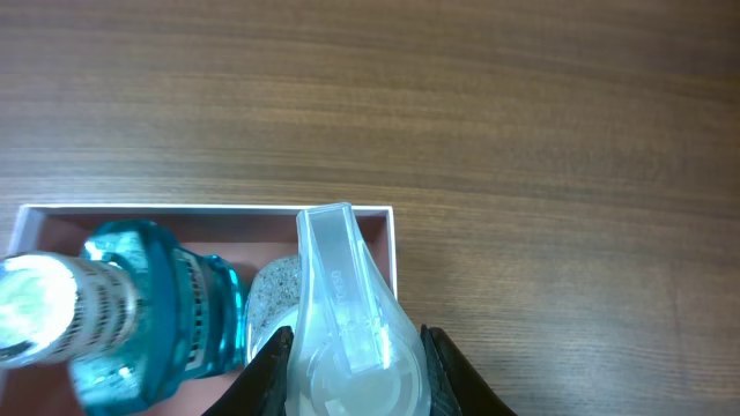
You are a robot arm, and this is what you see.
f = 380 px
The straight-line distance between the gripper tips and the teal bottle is 3.7 in.
